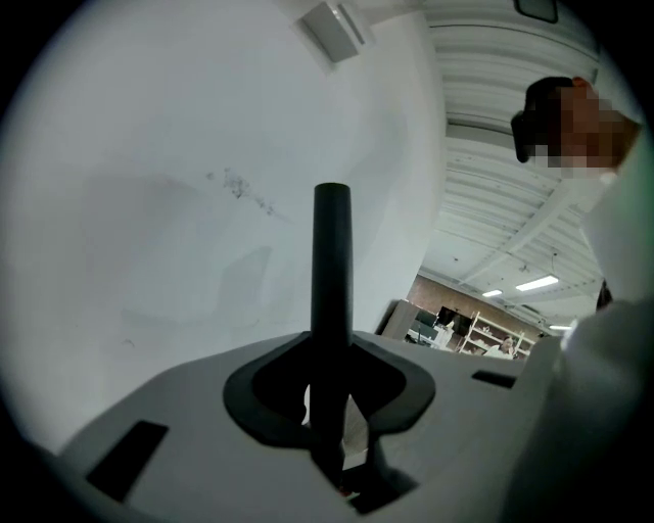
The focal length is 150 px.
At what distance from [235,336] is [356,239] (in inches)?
11.14

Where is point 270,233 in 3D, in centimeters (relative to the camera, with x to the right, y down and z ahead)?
(-6.8, -3.2, 17.5)

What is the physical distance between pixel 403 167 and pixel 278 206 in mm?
428

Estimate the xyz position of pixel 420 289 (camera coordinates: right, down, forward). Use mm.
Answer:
(4120, 1284, 6167)

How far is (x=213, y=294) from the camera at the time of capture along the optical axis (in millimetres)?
143

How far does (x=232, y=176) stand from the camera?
0.120 metres

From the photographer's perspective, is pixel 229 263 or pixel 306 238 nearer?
pixel 229 263

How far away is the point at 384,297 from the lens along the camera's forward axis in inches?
30.00

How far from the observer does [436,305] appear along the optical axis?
18.054 feet

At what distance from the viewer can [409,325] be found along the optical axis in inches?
33.07

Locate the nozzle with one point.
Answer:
[332, 275]

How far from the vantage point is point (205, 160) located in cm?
9.8

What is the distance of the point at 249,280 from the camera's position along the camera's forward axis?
17.4 centimetres

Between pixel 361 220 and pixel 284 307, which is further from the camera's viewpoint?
pixel 361 220

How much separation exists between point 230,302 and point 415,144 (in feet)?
2.246

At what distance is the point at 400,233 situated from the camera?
22.91 inches

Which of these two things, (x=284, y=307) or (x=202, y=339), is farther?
(x=284, y=307)

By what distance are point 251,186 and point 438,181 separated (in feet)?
5.127
